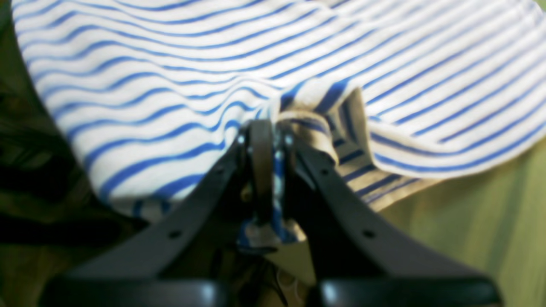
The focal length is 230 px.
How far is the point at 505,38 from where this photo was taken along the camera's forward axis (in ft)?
0.701

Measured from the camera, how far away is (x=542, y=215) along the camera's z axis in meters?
0.189

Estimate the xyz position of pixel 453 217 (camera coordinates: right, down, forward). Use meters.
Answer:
(0.150, 0.053, 0.194)

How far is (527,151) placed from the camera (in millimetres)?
197

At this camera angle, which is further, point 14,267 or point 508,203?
point 14,267

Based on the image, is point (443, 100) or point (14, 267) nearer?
point (443, 100)

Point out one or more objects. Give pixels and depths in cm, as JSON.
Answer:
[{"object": "table", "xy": [490, 221], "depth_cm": 19.1}]

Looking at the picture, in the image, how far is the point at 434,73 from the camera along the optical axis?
204 mm

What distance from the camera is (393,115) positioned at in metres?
0.189

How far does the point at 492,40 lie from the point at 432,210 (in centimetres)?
16.8

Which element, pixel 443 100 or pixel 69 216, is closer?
pixel 443 100

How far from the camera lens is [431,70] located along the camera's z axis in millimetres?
204

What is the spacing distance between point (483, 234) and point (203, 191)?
0.758 ft

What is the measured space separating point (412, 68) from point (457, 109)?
0.050m

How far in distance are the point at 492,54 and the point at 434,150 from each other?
11.8cm

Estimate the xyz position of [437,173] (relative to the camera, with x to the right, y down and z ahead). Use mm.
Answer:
(125, 15, 178)

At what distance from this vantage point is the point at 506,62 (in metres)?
0.205

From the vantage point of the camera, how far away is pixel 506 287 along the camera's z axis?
17.7 centimetres
